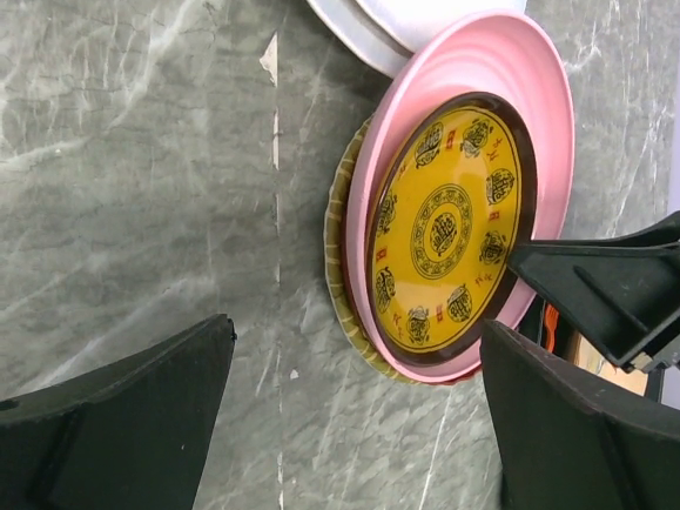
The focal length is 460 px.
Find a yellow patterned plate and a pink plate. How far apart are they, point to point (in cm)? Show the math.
Yellow patterned plate: pixel (455, 206), depth ≈ 26.4 cm
Pink plate: pixel (499, 53), depth ≈ 24.3 cm
Difference across the image ≈ 8.1 cm
Depth difference = 26.4 − 24.3 = 2.1 cm
Straight-line distance = √(difference across the image² + depth difference²) = √(8.1² + 2.1²) = 8.4 cm
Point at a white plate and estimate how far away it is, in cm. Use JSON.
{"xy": [332, 5], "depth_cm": 19.6}
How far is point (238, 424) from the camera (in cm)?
23.1
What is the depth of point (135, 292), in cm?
19.4
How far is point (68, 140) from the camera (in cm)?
17.4
